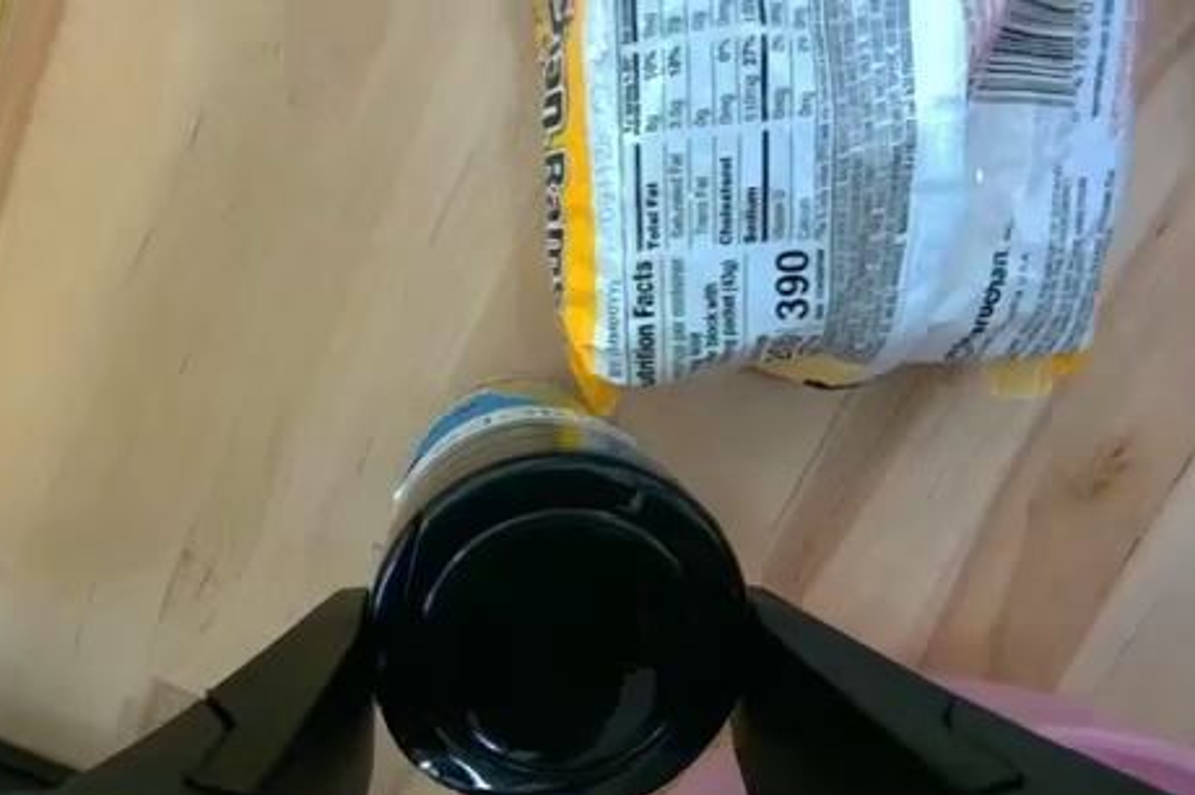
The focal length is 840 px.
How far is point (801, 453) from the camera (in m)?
0.201
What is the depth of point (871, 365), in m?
0.159
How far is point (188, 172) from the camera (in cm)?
18.8
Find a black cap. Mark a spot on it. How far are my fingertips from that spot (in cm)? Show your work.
Where the fingertips would meet: at (555, 623), depth ≈ 11.0 cm
Black cap: at (554, 632), depth ≈ 9.1 cm
Ahead = object depth - fingertip depth = 9.1 - 11.0 = -1.9 cm
Right of the fingertips ≈ -0.2 cm
Down from the fingertips ≈ -0.2 cm
Straight-line distance = sqrt(ahead^2 + right^2 + down^2) = sqrt((-1.9)^2 + (-0.2)^2 + (-0.2)^2) = 1.9 cm
